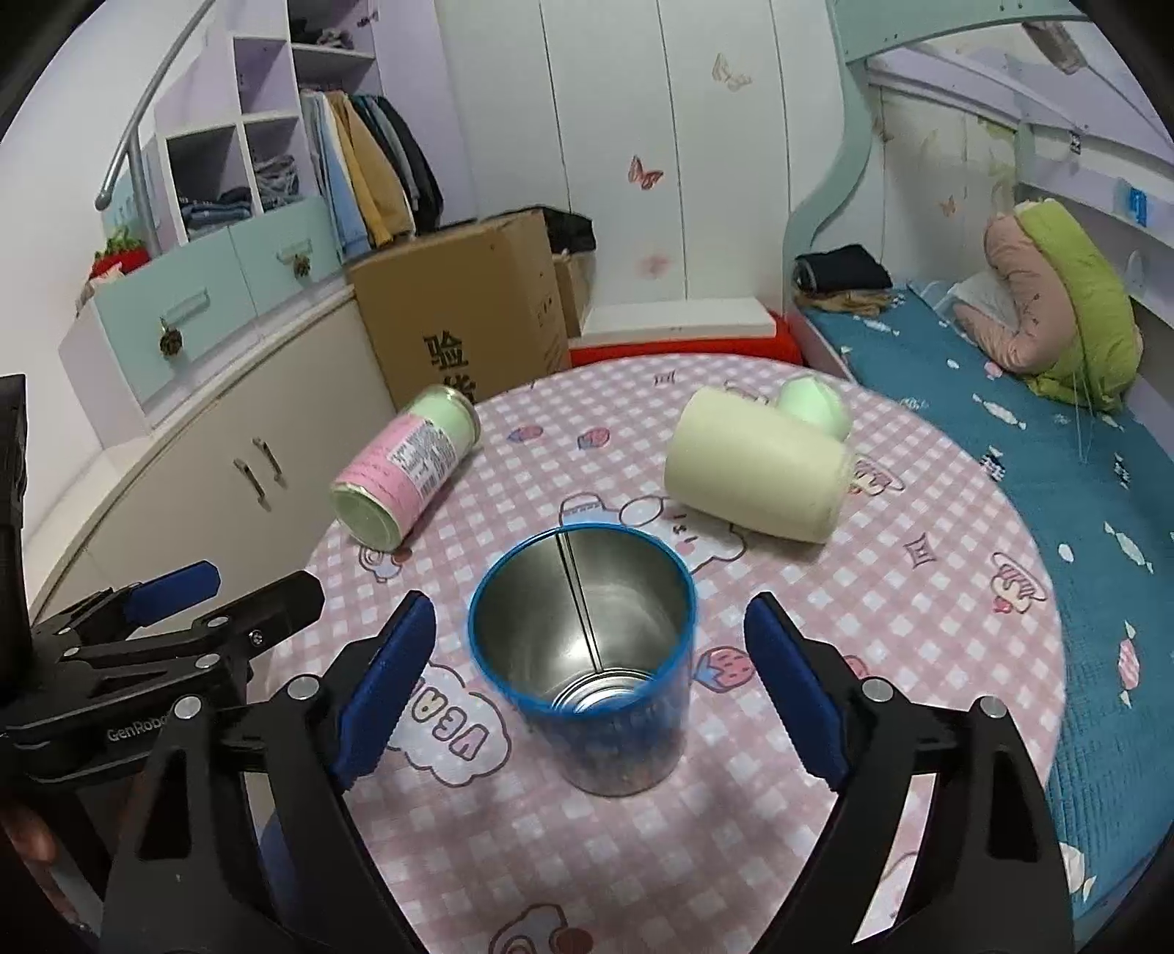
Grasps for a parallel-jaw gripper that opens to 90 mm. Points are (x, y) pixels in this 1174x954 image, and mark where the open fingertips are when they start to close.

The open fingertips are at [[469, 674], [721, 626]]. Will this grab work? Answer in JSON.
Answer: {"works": true}

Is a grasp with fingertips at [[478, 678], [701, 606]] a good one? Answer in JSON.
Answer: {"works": true}

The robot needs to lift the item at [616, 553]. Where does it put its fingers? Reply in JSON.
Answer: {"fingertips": [[468, 687], [718, 615]]}

